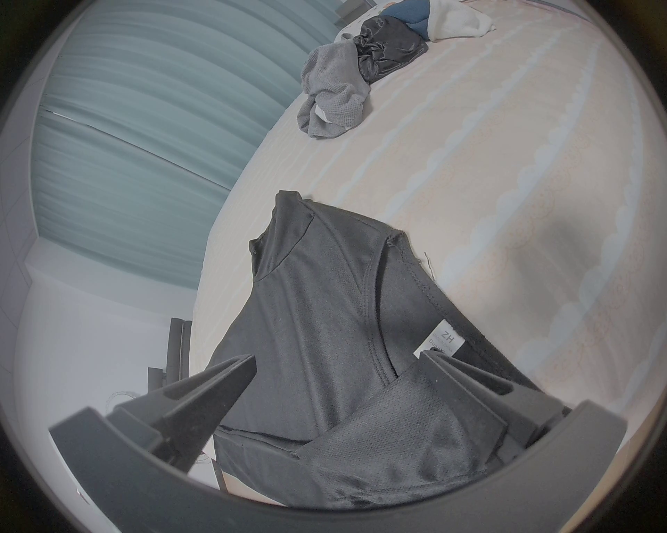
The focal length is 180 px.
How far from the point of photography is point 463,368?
0.063 m

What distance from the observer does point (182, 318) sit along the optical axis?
1.881 meters

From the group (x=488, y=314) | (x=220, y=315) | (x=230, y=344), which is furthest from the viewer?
(x=220, y=315)

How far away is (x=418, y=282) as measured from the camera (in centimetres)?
12.3

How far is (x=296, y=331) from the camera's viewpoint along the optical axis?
194 millimetres

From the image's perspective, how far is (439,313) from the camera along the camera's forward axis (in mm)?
107

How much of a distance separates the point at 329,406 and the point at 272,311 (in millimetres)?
146

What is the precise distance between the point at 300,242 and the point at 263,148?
878 mm

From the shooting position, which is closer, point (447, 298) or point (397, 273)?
point (447, 298)

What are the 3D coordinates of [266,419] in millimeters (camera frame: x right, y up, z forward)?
(-90, -206, 190)

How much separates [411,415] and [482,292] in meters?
0.093

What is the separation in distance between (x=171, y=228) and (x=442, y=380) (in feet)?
7.198

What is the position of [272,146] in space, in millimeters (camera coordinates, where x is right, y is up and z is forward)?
(-252, 498, 642)

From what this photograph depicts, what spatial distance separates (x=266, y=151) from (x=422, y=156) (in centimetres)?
77.3

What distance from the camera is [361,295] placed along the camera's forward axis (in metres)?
0.150

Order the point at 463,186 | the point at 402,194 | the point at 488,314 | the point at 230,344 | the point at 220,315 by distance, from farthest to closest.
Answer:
the point at 220,315 → the point at 230,344 → the point at 402,194 → the point at 463,186 → the point at 488,314

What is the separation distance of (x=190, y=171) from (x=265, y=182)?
1251mm

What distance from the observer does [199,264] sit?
1906 mm

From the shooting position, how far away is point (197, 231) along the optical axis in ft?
5.106

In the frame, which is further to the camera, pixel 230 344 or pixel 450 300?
pixel 230 344

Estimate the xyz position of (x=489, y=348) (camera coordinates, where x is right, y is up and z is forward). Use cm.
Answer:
(9.1, -4.8, 7.9)

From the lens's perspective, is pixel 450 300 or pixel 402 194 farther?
pixel 402 194

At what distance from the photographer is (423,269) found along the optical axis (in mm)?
126
